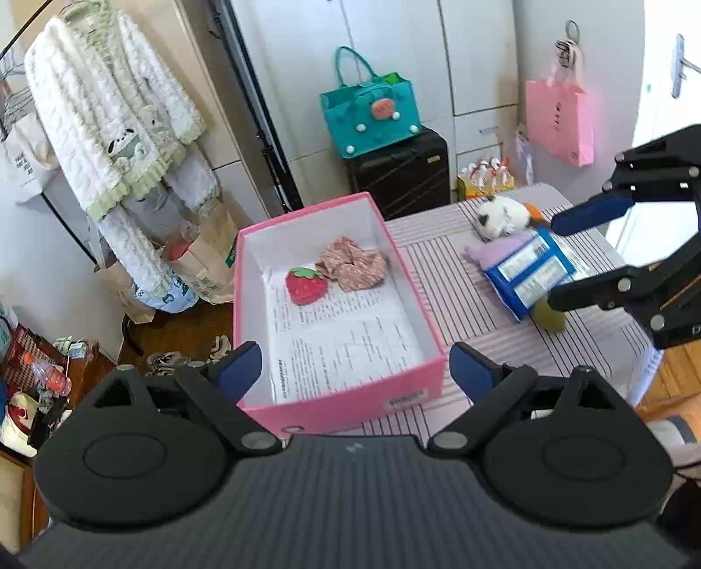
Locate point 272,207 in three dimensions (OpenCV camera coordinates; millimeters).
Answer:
(-382, -299, 1499)

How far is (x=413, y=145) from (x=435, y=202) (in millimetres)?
249

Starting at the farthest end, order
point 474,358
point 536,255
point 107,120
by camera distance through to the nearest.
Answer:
point 107,120, point 536,255, point 474,358

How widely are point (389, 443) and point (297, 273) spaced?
0.437m

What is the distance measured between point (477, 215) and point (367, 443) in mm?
490

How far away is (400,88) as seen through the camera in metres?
0.906

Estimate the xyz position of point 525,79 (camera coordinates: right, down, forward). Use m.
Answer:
(0.728, -0.811, 1.072)

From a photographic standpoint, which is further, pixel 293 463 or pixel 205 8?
pixel 205 8

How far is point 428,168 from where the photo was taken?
108.2 centimetres

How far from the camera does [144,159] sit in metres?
0.755

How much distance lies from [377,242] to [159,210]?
47.58 inches

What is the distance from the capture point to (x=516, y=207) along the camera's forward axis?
1.523 ft

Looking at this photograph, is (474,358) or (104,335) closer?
(474,358)

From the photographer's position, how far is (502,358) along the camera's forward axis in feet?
1.221

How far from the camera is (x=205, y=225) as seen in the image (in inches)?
43.31

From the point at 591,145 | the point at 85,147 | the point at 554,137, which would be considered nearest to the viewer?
the point at 85,147

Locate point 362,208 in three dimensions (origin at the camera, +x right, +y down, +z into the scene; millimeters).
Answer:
(15, -94, 494)

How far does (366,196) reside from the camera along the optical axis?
0.479 meters

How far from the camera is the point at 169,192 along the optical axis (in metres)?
1.264

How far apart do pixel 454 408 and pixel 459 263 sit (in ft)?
0.763

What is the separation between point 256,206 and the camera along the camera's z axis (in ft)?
4.630

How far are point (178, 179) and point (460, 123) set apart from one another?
1.159 metres

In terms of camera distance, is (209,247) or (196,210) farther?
(196,210)
